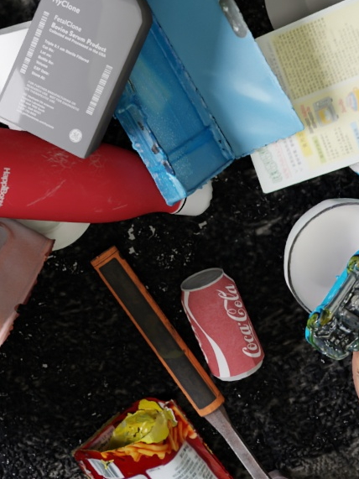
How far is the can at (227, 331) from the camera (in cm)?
72.6
